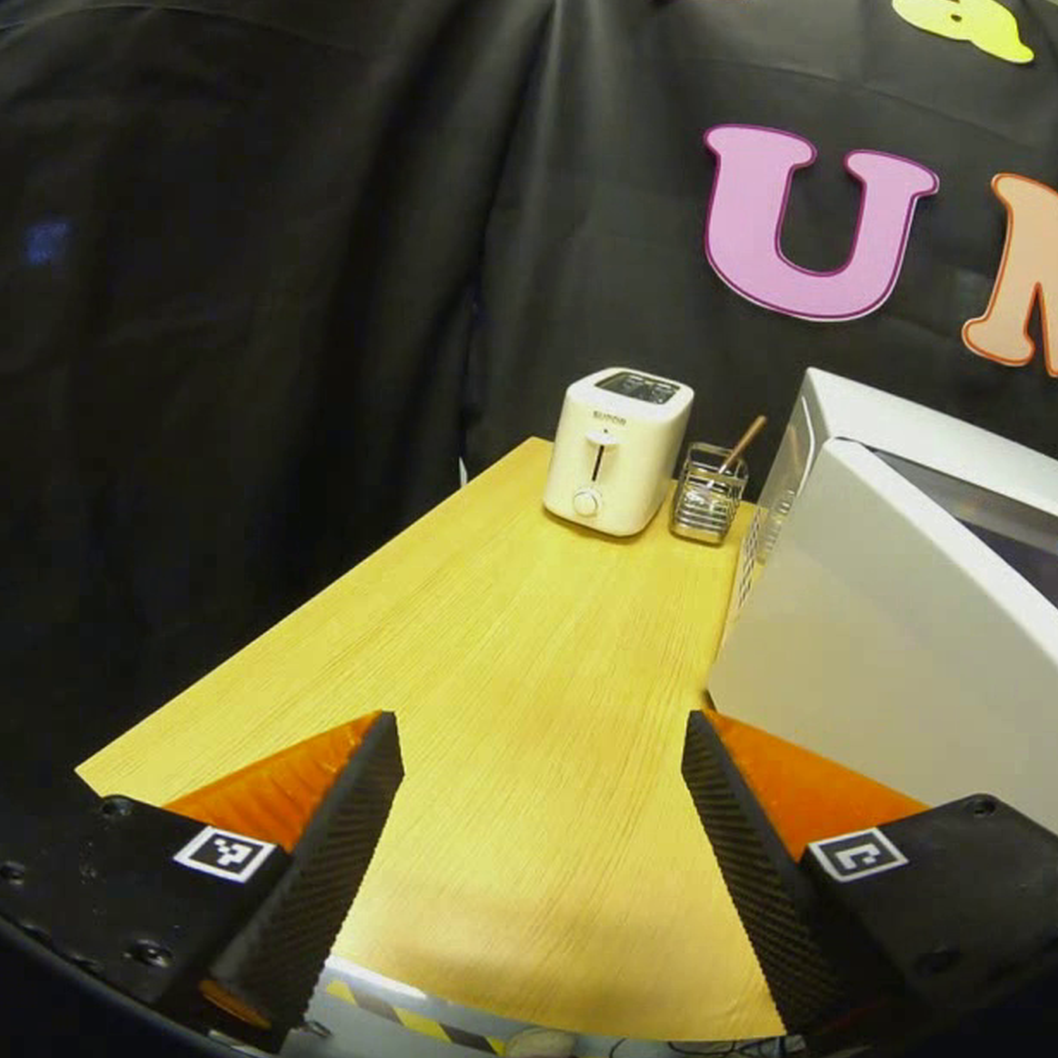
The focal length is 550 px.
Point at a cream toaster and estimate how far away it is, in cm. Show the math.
Pixel: (618, 449)
Edge pixels: (557, 434), (672, 467)
Size in pixels = √((672 − 557)² + (467 − 434)²) = 120 px
Actual size ≈ 13.3 cm
Depth = focal length × actual size ÷ size in pixels = 550 × 13.3 ÷ 120 = 61.0 cm
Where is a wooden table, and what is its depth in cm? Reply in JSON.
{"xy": [513, 642], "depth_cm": 42.7}
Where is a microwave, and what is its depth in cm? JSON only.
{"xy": [995, 473], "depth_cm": 28.8}
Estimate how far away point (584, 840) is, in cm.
26.3
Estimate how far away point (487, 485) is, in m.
0.676
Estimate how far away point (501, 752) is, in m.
0.320
